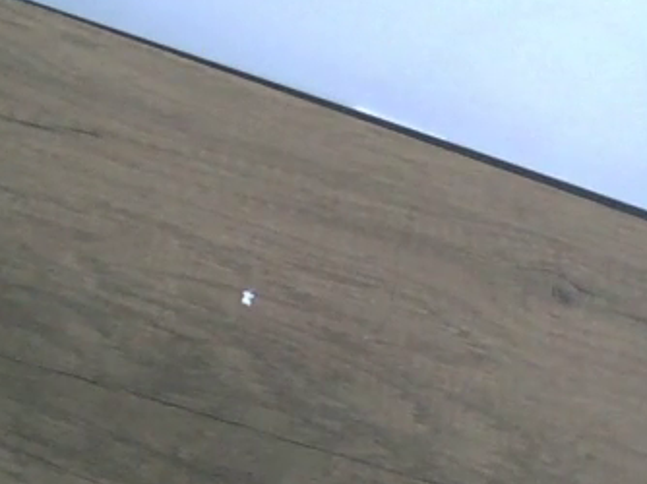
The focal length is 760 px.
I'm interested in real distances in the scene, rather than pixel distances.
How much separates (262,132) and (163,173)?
7.0 cm

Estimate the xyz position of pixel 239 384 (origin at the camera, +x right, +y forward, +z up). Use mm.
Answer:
(-36, 324, -61)

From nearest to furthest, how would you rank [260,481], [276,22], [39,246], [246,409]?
[260,481], [246,409], [39,246], [276,22]

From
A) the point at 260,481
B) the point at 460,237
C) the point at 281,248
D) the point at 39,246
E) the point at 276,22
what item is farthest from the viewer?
the point at 276,22

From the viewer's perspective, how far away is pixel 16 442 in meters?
0.28

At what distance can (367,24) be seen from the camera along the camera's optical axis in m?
0.46

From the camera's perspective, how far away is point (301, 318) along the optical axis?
358mm

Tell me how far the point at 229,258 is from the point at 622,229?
10.03 inches

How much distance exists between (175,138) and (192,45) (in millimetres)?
104

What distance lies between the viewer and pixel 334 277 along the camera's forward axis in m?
0.38

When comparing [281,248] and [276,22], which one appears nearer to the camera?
[281,248]

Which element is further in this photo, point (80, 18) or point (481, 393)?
point (80, 18)

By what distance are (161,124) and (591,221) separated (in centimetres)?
26.5

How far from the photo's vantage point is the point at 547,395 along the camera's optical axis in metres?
0.36

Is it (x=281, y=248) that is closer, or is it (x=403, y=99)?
(x=281, y=248)

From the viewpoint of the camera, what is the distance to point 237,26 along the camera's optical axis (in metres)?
0.48

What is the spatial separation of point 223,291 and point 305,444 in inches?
3.34

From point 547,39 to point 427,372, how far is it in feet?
0.72

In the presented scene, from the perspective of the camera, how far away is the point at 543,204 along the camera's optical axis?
1.537 ft

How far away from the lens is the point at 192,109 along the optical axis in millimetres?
441

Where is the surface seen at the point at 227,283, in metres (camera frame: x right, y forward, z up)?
(-0.045, 0.361, -0.020)

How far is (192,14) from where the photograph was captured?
19.00 inches

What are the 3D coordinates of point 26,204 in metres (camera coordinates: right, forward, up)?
(-0.140, 0.361, 0.018)
